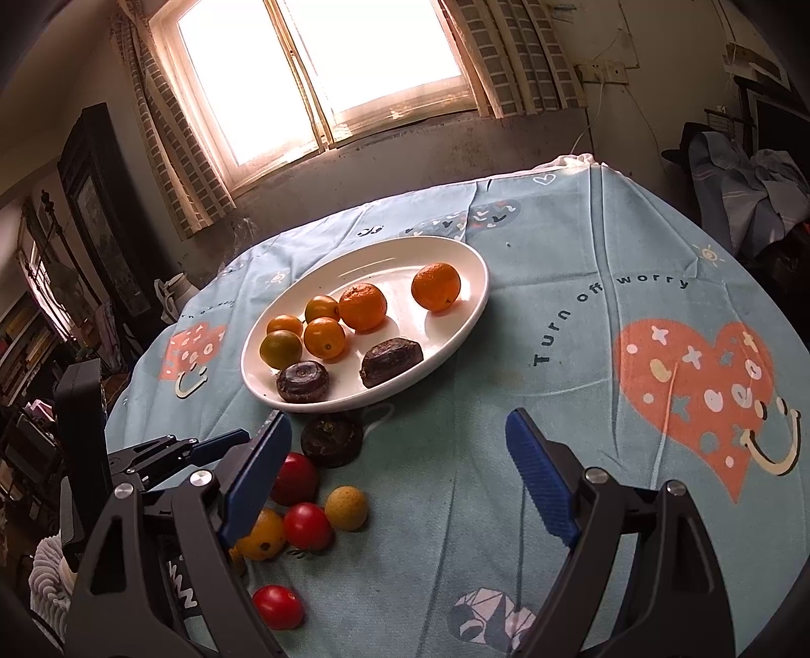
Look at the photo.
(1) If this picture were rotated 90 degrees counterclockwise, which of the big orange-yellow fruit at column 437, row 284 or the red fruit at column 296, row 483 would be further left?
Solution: the big orange-yellow fruit
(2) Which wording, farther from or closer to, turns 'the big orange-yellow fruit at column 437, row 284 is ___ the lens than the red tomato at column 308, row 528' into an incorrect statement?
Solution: closer to
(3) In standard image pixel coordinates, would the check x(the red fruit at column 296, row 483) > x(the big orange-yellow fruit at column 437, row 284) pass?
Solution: no
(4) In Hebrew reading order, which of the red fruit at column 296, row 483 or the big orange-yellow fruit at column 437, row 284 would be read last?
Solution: the red fruit
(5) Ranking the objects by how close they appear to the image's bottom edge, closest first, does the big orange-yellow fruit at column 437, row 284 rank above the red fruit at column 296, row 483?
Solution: no
